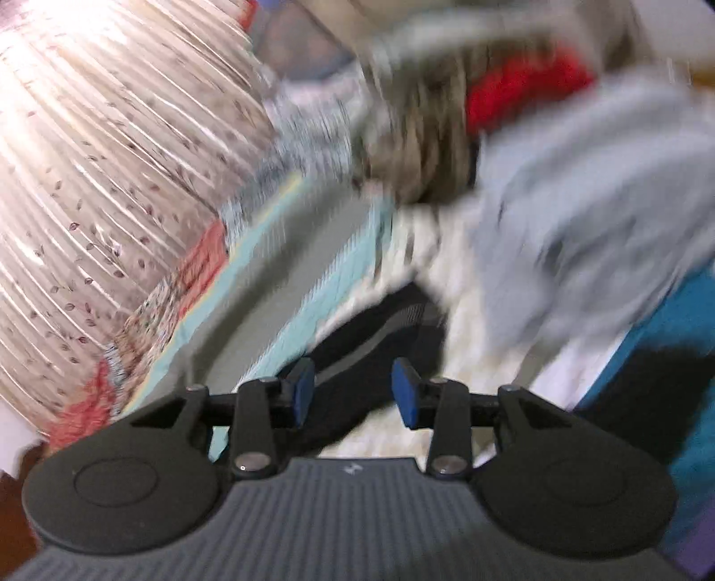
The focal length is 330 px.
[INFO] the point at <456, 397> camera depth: 0.084 m.
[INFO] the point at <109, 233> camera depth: 1.033 m.
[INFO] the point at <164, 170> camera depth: 1.044 m.
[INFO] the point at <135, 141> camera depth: 0.959 m.
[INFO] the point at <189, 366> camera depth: 0.573 m.
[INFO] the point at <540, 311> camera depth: 0.157 m.
